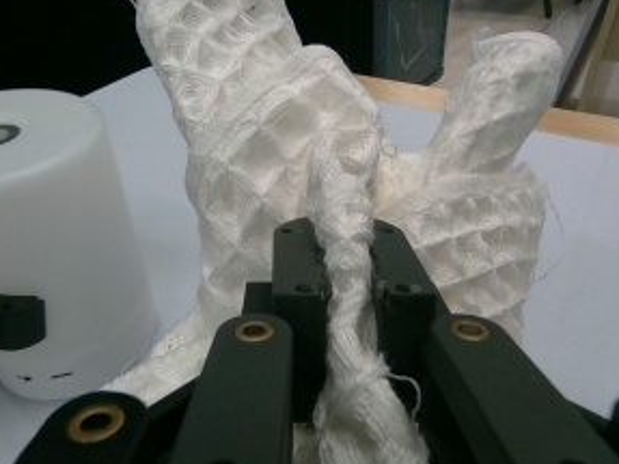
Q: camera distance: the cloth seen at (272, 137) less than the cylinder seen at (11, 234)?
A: yes
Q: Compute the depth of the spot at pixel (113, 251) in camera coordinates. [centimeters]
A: The camera is separated from the spot at pixel (113, 251) by 20.4 cm.
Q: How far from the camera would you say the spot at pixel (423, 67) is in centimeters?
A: The camera is separated from the spot at pixel (423, 67) by 190.6 cm.
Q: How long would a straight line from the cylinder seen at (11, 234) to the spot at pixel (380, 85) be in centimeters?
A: The Euclidean distance from the cylinder seen at (11, 234) to the spot at pixel (380, 85) measures 44.5 cm.
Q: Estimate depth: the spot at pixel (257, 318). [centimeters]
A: The distance between the lens and the spot at pixel (257, 318) is 7.5 cm.
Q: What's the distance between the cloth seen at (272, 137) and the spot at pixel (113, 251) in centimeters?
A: A string stretched from the cloth seen at (272, 137) to the spot at pixel (113, 251) would measure 11.9 cm.
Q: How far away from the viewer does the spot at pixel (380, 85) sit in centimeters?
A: The scene depth at the spot at pixel (380, 85) is 53.3 cm.
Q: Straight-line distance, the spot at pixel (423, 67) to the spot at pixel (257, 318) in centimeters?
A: The distance of the spot at pixel (423, 67) from the spot at pixel (257, 318) is about 200.8 cm.
